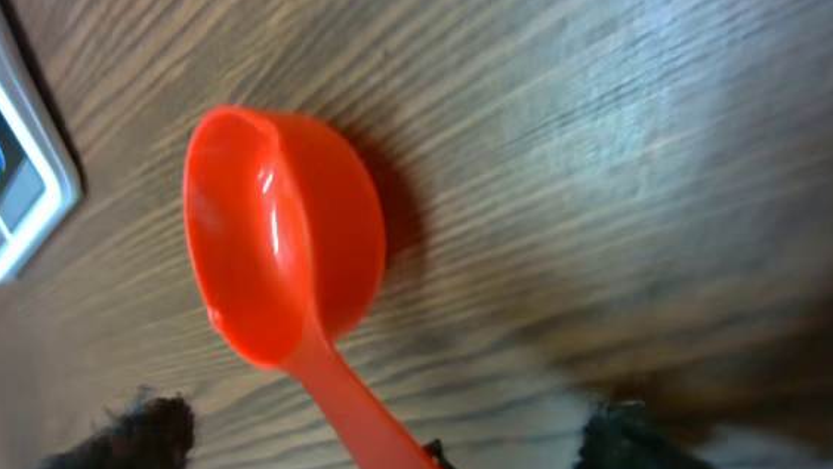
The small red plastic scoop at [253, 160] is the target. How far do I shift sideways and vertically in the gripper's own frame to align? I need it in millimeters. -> Left: 37 millimeters; up: 40 millimeters.
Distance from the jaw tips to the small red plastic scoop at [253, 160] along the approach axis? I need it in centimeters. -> 5.4 centimeters.
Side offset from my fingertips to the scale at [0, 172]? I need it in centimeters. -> Left: 19.3 centimeters.
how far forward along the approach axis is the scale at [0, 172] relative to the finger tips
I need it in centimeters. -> 15.4 centimeters.
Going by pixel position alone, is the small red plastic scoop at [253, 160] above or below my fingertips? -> Above.
